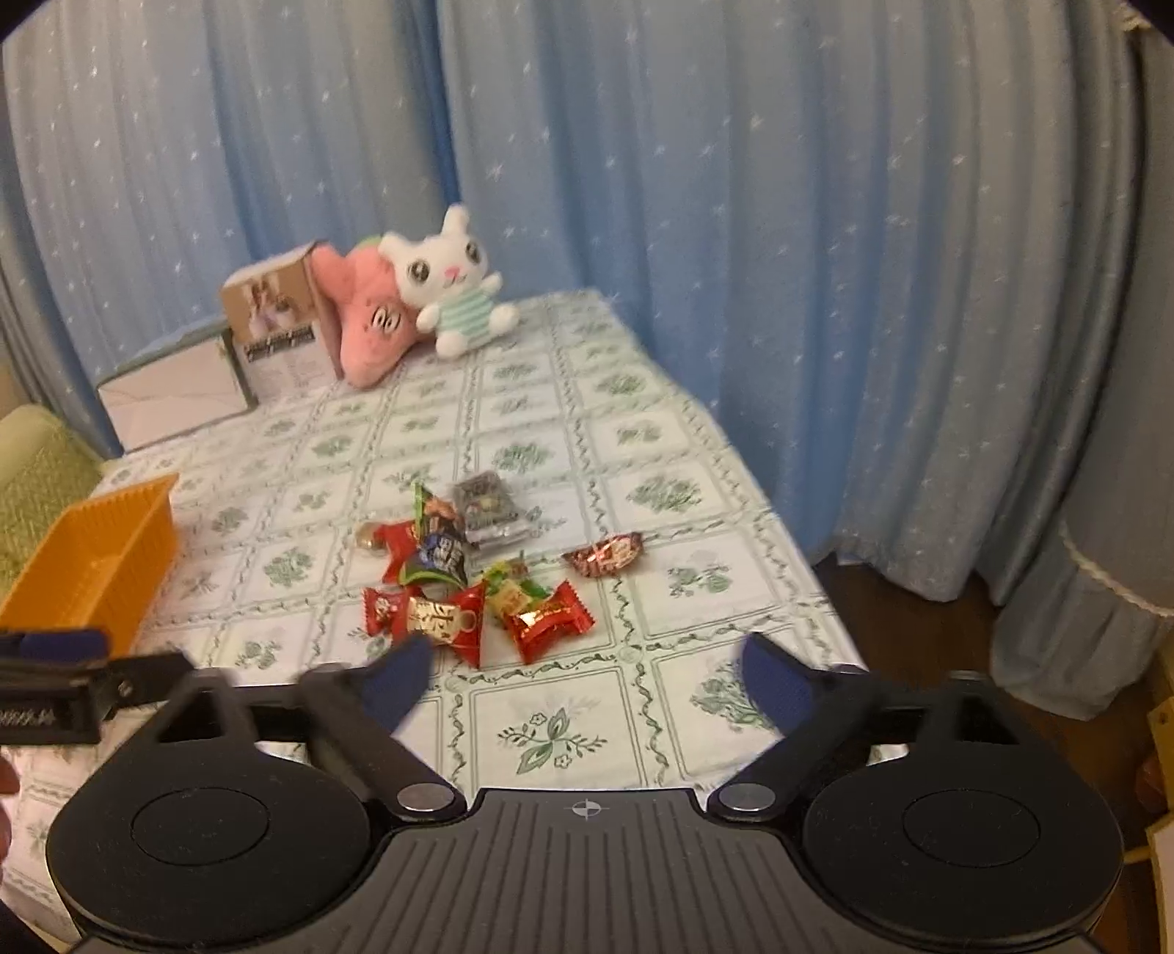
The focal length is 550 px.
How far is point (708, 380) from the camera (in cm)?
97.1
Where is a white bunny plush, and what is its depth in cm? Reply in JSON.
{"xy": [442, 273], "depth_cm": 60.9}
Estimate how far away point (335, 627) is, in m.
0.345
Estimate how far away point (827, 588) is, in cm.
123.6
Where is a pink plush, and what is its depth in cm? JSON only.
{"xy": [360, 286], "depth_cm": 64.0}
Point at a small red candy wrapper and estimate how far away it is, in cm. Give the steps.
Location: (605, 558)
Endpoints: (575, 568), (642, 543)
Size in the image = √((642 - 575)² + (568 - 543)²) = 72 px
Actual size ≈ 4.5 cm
Depth = focal length × actual size / size in the image = 550 × 4.5 / 72 = 34.4 cm
